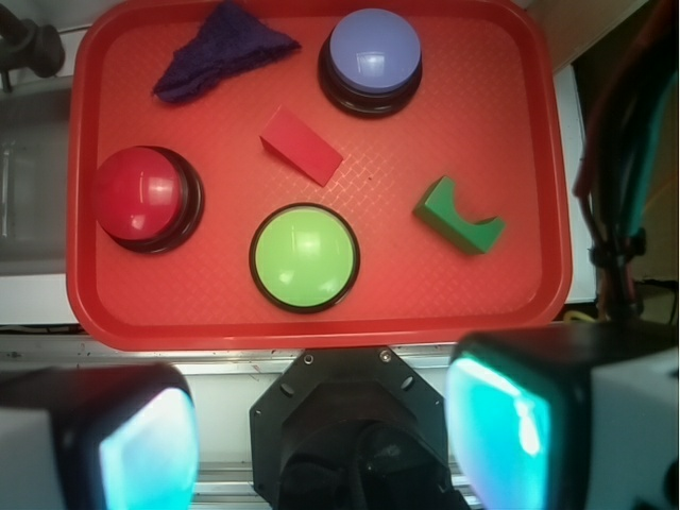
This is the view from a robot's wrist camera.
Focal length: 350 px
### I'm checking: the red wedge at column 303, row 145 further than 40 centimeters from the camera? (yes/no)
No.

### Please tell me the depth of the green button at column 305, row 257 as seen from the camera.
About 25.3 centimeters.

### quick q: the red tray at column 532, row 160 under 60 centimeters from the cam? (yes/no)
Yes.

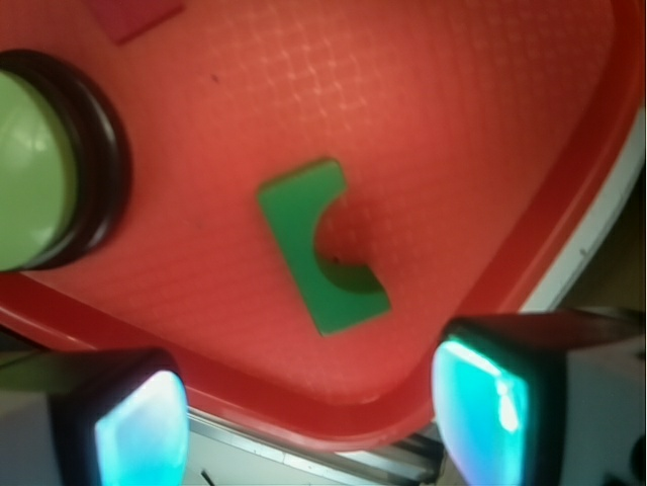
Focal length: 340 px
### I'm checking: the block at column 309, row 252 further than 8 centimeters from the camera? (yes/no)
Yes.

### Please tell me the depth of the point at column 265, row 144 as seen from the camera.
About 13.4 centimeters.

### quick q: the point at column 292, row 322 under 40 centimeters from the cam? (yes/no)
Yes.

